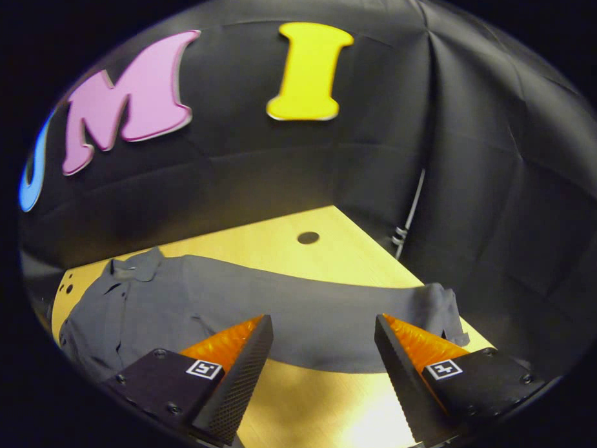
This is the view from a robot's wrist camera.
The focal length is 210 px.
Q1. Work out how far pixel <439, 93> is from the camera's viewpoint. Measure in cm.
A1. roughly 36.8 cm

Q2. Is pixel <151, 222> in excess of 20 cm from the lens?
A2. yes

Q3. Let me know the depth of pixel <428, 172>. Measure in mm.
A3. roughly 518 mm

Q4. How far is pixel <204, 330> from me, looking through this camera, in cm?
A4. roughly 26.8 cm

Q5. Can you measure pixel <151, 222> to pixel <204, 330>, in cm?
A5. roughly 33.6 cm

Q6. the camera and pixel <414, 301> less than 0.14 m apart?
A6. no

